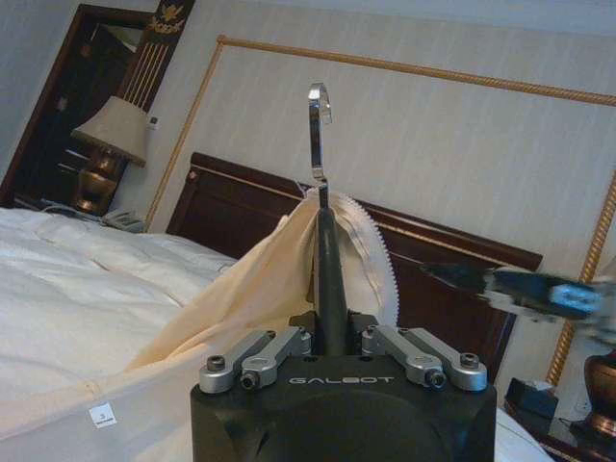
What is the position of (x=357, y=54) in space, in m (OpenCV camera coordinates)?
(0.273, -1.043, 2.166)

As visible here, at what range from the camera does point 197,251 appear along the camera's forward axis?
1.86 metres

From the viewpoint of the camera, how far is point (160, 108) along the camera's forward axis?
259.3 centimetres

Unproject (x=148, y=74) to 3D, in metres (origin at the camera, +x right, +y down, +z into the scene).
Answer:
(-1.140, -1.143, 2.662)

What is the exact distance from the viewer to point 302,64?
2273 mm

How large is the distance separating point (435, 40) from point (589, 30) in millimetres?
695

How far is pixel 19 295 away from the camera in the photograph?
588mm

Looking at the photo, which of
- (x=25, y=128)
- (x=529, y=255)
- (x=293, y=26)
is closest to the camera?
(x=529, y=255)

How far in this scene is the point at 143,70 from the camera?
2.68 m

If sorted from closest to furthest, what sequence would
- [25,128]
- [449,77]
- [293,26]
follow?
[449,77] < [293,26] < [25,128]

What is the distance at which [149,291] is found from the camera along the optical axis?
907 mm

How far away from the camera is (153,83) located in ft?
8.65

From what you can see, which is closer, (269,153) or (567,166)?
(567,166)

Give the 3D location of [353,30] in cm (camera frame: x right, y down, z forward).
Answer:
(25.5, -120.3, 220.3)

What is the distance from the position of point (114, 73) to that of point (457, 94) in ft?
9.39

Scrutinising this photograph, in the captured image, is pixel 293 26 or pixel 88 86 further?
pixel 88 86

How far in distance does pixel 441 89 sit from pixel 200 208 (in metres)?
1.50

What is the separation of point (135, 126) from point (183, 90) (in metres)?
0.45

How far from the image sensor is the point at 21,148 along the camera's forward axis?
2995 mm

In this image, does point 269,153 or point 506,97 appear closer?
point 506,97

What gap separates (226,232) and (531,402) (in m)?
1.65

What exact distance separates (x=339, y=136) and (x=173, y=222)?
1.11m

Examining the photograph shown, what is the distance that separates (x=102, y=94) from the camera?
3.23 metres
